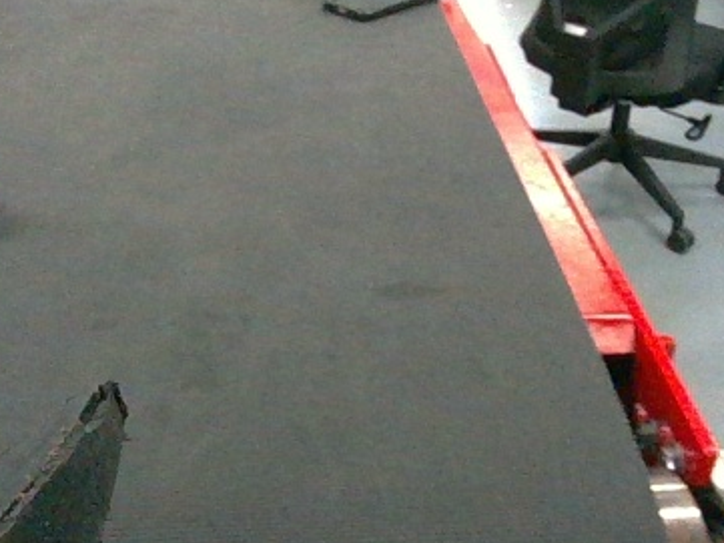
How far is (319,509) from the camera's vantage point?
367 millimetres

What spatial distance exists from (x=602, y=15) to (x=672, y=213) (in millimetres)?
515

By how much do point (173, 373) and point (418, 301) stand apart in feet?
0.492

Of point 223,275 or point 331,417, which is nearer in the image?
point 331,417

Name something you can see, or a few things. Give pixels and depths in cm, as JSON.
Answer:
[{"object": "red edge rail", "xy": [556, 231], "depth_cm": 56.6}]

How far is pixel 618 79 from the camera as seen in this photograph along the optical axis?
1836 mm

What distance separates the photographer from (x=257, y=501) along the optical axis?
370 mm

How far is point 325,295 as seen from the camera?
19.51 inches

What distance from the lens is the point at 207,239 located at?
1.792ft

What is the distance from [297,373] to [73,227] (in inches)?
8.77

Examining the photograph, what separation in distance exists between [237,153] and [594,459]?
393mm

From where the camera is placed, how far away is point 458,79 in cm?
80.3

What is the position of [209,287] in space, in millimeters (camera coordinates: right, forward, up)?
(-94, 501, -9)

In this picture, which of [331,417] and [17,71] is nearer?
[331,417]

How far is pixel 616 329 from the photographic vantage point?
47.8 cm

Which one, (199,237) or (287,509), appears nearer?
(287,509)

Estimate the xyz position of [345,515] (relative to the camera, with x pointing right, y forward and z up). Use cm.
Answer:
(-0.7, 36.6, -10.9)

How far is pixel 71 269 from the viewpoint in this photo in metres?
0.516
